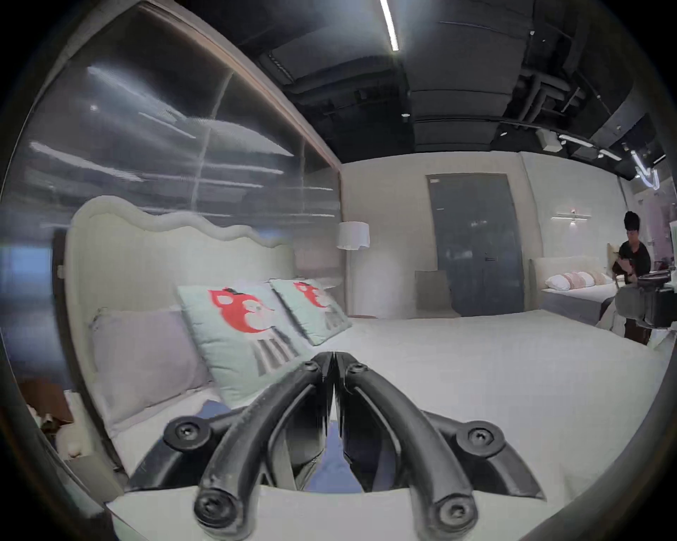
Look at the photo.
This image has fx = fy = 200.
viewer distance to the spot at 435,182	2.7 m
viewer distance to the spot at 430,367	0.6 m
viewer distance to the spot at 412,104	1.7 m
